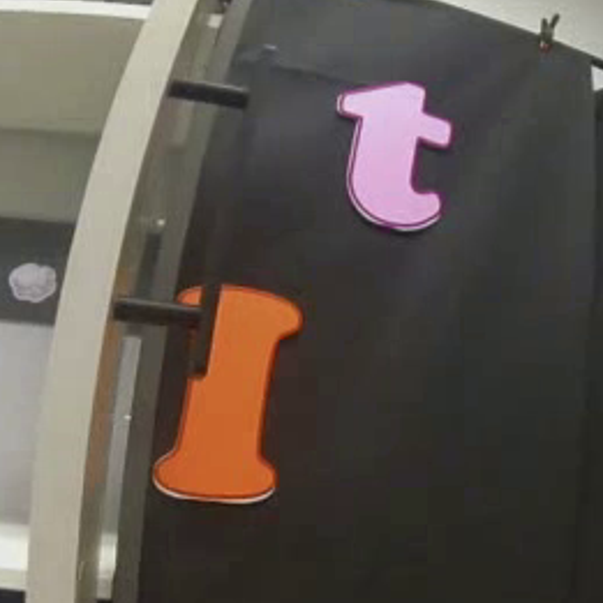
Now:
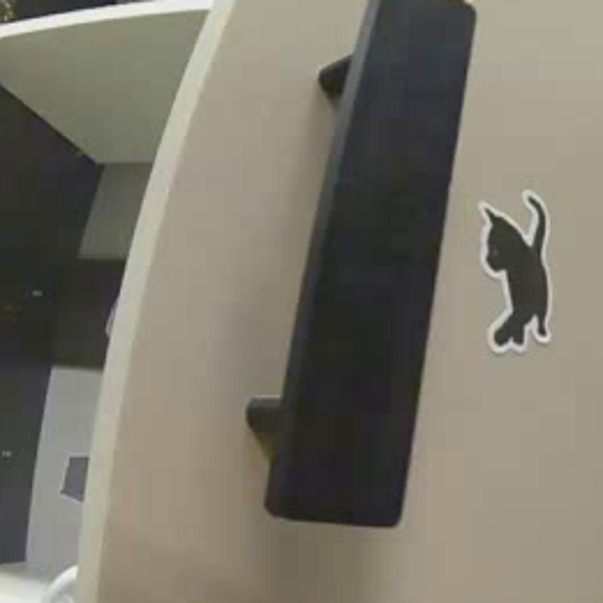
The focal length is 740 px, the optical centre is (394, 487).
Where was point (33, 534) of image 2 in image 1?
out of view
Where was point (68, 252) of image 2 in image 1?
out of view
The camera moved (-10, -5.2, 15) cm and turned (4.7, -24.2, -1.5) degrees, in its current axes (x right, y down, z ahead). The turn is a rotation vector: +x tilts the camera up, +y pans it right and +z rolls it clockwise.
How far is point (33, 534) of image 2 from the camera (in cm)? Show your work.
Same point in image 1: out of view, so can't triangulate
Depth: about 63.9 cm
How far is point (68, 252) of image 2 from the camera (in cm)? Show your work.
Same point in image 1: out of view, so can't triangulate
Depth: about 61.7 cm
